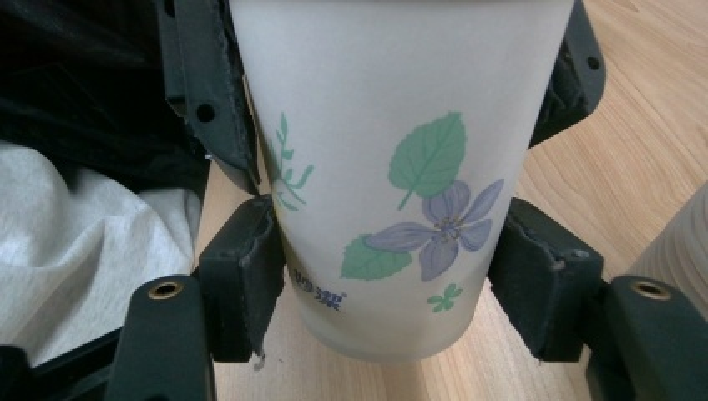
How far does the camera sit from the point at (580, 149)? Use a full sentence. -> Relative to the camera, the point at (580, 149) sits at a depth of 24.7 cm.
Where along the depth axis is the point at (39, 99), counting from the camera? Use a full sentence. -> The estimated depth of the point at (39, 99) from the camera is 24.2 cm.
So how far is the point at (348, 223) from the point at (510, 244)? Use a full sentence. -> From the point at (348, 223) to the point at (510, 244) it is 4.0 cm.
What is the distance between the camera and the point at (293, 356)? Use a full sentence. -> From where the picture was taken, the point at (293, 356) is about 19.7 cm away.
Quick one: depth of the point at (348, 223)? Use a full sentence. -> The z-distance from the camera to the point at (348, 223) is 6.6 cm.
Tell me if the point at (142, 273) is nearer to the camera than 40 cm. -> yes
